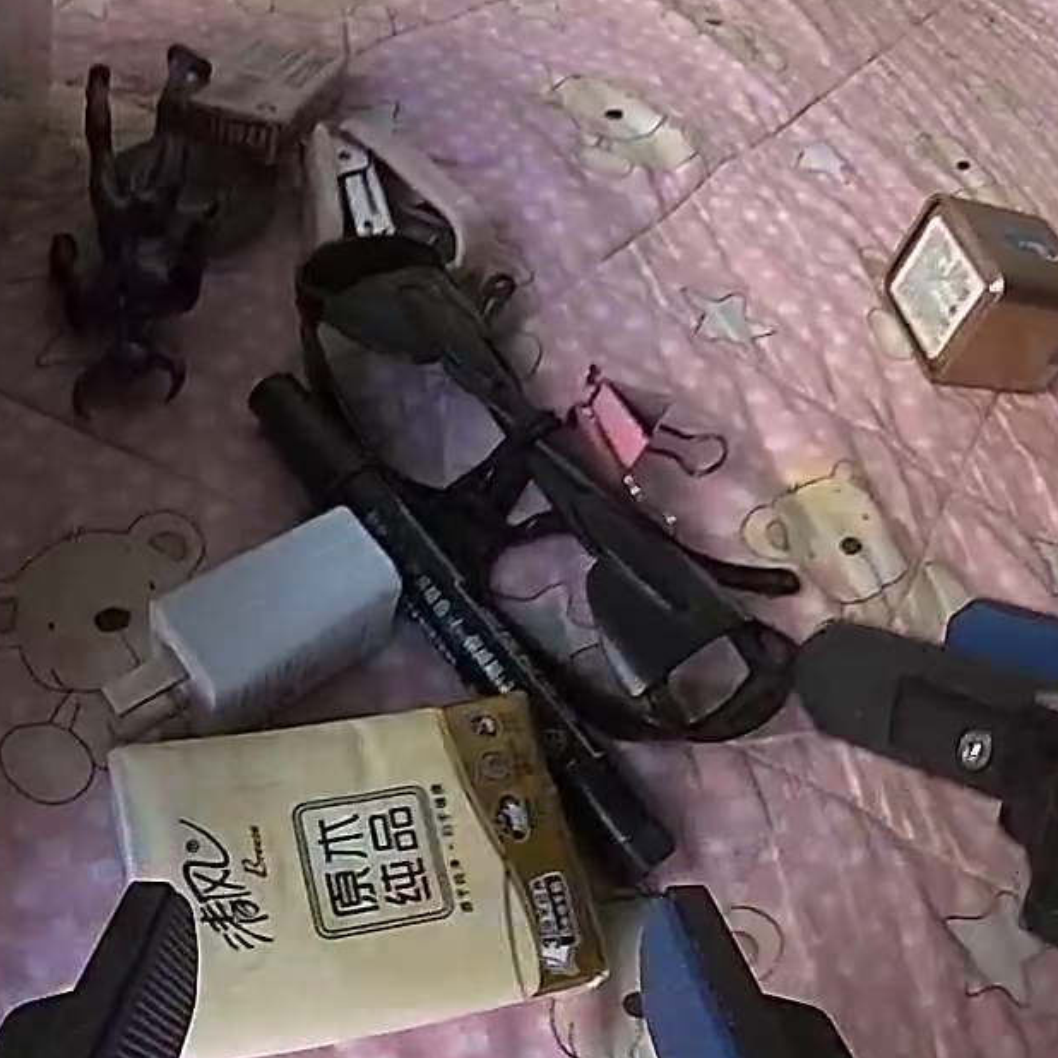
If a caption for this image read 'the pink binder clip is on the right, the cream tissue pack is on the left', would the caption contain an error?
No.
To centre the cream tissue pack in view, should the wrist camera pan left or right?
Left.
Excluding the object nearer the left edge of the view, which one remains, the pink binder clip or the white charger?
The pink binder clip.
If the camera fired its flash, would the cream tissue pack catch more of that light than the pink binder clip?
Yes.
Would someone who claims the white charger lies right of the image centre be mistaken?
Yes.
